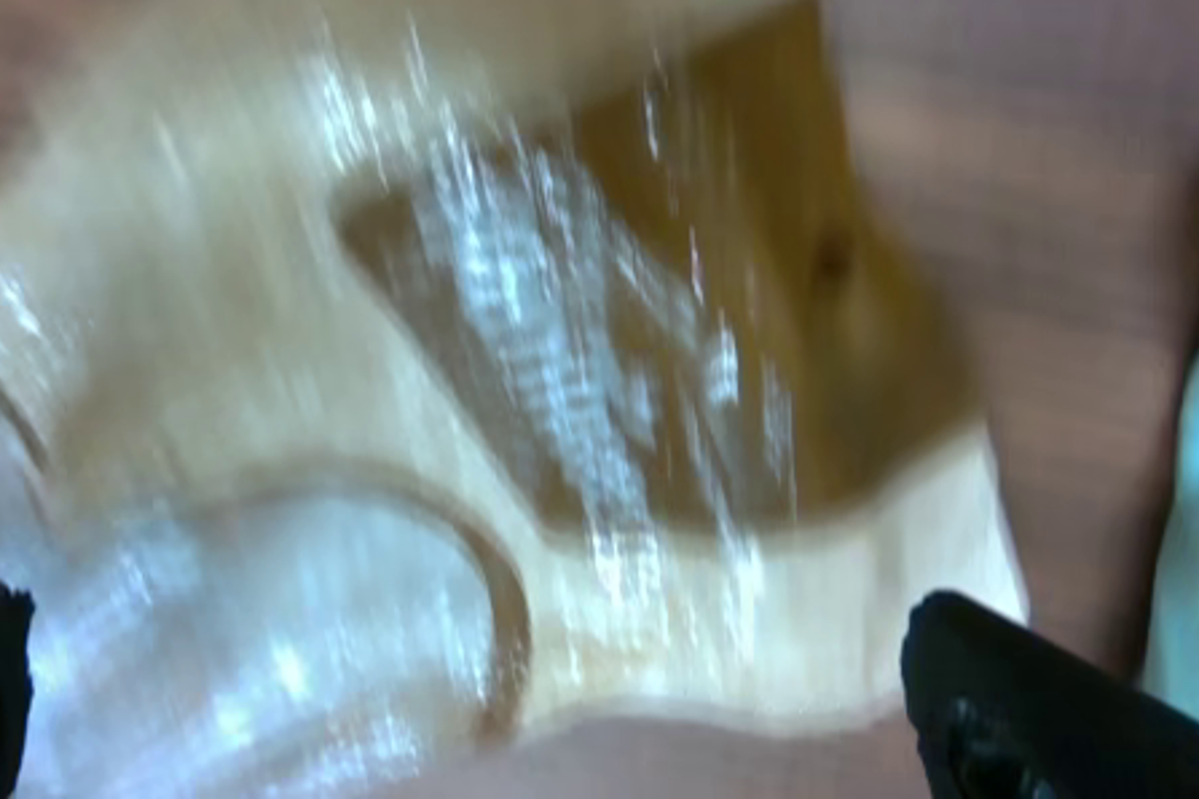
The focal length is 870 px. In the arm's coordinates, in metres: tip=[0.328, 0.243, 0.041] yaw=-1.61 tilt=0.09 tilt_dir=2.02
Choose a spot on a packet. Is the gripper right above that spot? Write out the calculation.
Packet: at (524, 344)
Going straight down, the gripper lands at: (513, 404)
Offset right in the image ≈ 0.002 m
Offset up in the image ≈ 0.010 m
Image right, in the arm's axes = (cos(yaw), sin(yaw)) = (cos(-1.61), sin(-1.61)) = (-0.039, -0.999)
Image up, in the arm's axes = (-sin(yaw), cos(yaw)) = (0.999, -0.039)
Move = offset right × image right + offset up × image up = 0.002 × (-0.039, -0.999) + 0.010 × (0.999, -0.039) = (0.010, -0.002) m
Goal = tip + move = (0.328, 0.243) + (0.010, -0.002) = (0.338, 0.241) m
Distance to move = √(0.010² + (-0.002)²) = 0.010 m
Lined up (within 0.02 m)? 0.010 < 0.02, so yes
